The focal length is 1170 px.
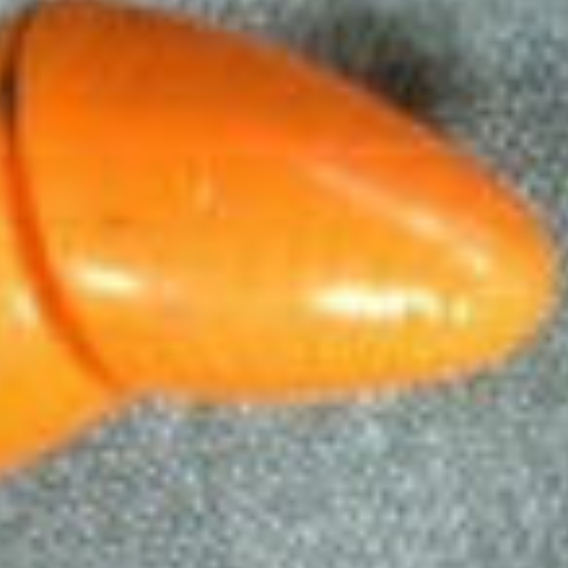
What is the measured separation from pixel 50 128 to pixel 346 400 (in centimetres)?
5.2

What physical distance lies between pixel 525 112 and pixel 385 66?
0.015 meters

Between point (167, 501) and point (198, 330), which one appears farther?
point (167, 501)

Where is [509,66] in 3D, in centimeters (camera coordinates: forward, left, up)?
(11.9, -2.3, 2.2)

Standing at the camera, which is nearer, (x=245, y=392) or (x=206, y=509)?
(x=245, y=392)

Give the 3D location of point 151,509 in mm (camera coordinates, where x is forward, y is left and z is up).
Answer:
(133, 15, -25)

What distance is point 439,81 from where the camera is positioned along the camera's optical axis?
120 mm

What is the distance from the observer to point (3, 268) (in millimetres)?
91

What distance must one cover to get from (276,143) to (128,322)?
0.058ft

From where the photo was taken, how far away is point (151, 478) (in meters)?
0.132

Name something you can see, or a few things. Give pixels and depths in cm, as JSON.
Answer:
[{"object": "carrot", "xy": [206, 237], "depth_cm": 8.8}]

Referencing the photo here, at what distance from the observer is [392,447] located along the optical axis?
0.130 meters

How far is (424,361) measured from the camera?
0.092 metres

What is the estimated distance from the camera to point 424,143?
0.092 metres

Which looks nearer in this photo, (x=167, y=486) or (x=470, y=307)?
(x=470, y=307)

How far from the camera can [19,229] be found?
3.57 inches

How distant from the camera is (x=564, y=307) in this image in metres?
0.124
